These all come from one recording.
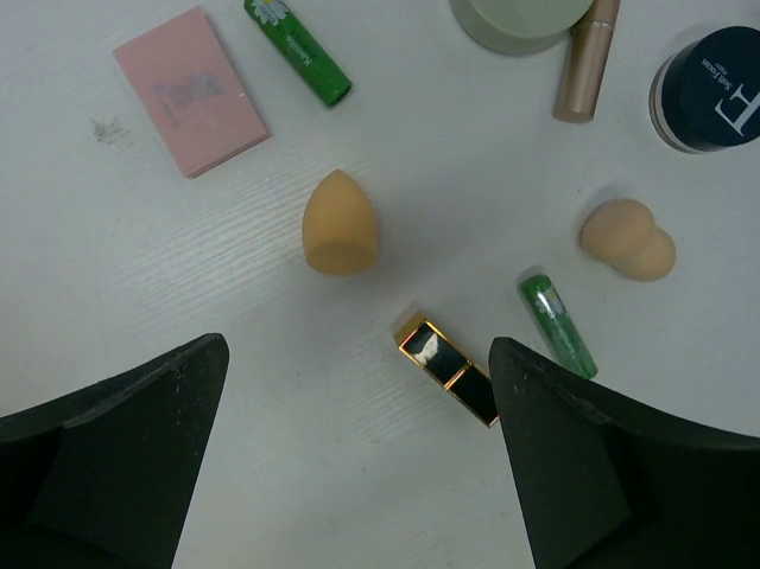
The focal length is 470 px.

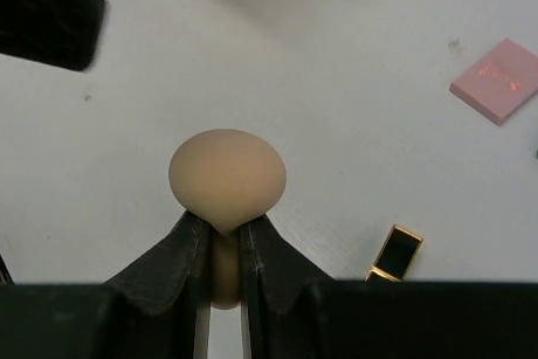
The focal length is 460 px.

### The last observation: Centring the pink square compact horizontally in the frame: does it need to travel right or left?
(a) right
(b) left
b

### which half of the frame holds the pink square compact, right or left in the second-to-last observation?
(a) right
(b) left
b

